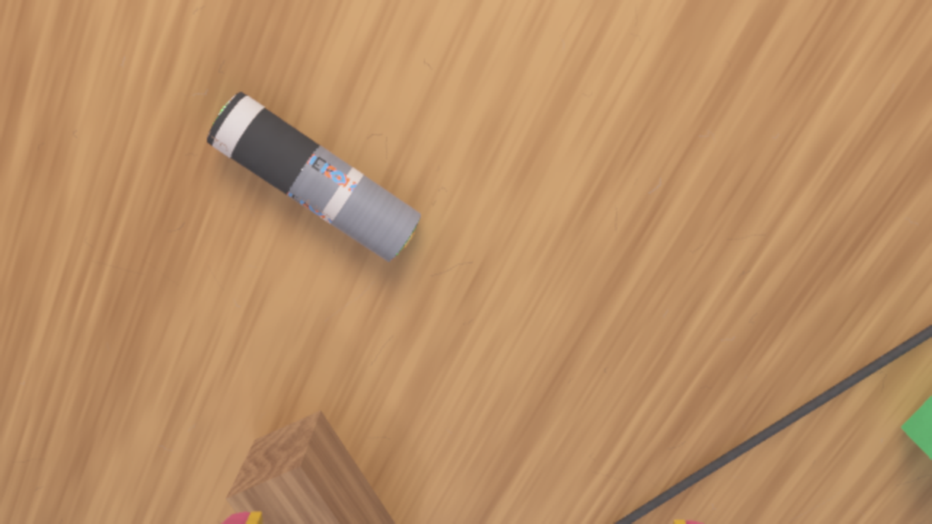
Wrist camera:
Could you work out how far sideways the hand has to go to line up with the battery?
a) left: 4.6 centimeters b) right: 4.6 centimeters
a
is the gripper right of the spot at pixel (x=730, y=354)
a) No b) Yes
a
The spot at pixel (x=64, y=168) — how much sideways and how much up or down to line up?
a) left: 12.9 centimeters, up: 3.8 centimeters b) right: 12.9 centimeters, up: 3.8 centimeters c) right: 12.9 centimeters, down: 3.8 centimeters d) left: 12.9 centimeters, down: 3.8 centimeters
a
